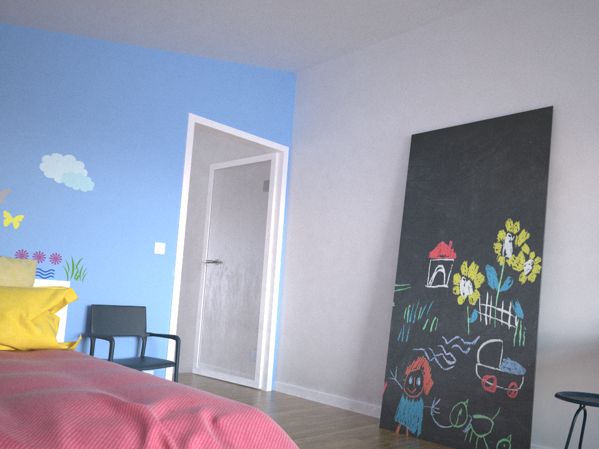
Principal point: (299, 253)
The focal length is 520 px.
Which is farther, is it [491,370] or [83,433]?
[491,370]

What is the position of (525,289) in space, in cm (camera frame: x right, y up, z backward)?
(126, -21, -289)

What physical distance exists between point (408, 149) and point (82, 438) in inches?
119

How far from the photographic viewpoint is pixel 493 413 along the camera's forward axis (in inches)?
113

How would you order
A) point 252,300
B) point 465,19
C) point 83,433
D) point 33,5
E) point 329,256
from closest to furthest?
point 83,433 < point 33,5 < point 465,19 < point 329,256 < point 252,300

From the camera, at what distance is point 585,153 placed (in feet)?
9.44

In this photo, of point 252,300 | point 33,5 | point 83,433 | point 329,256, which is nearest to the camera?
point 83,433

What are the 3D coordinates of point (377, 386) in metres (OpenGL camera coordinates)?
(0.56, -0.95, -3.69)

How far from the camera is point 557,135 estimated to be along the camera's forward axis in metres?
2.99

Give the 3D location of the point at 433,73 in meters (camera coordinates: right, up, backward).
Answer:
(0.94, 1.26, -3.65)

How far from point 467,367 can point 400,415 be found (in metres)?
0.55

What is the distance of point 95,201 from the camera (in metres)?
3.39

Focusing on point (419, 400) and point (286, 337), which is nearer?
point (419, 400)

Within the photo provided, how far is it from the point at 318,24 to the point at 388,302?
6.51 feet

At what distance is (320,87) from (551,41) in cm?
190

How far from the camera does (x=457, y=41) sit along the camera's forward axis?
353cm

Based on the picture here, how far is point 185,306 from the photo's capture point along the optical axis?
18.3ft

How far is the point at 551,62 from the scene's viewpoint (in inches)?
121

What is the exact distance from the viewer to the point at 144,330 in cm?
353

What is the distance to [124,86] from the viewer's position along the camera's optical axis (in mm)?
3535

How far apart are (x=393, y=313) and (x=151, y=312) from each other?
5.53ft

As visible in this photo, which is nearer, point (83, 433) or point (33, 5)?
point (83, 433)

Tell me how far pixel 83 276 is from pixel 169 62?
166 cm
